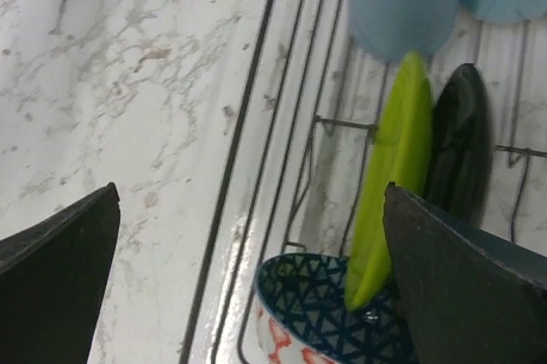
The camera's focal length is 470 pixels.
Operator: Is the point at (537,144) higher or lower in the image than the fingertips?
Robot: Higher.
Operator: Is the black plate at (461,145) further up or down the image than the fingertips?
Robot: Up.
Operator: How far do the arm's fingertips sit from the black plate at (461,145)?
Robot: 5.1 inches.
